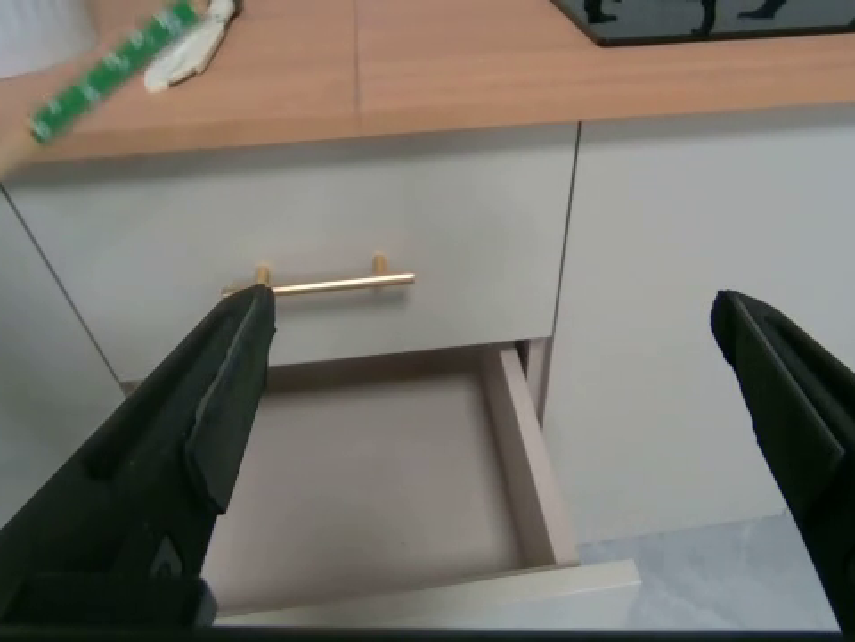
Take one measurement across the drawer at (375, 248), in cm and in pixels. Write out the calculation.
Physical span ≈ 33.1 cm
Endpoints: (57, 274), (563, 234)
Apparent span = sqrt((563 - 57)^2 + (274 - 234)^2) = 508 px
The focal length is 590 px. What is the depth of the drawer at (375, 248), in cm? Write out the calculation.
Depth = focal length * physical span / apparent span = 590 * 33.1 / 508 = 38.4 cm
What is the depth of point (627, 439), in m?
0.564
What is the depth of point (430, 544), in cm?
48.9
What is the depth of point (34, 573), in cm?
6.3
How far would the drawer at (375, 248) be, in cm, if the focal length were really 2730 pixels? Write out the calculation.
Depth = focal length * physical span / apparent span = 2730 * 33.1 / 508 = 177.9 cm
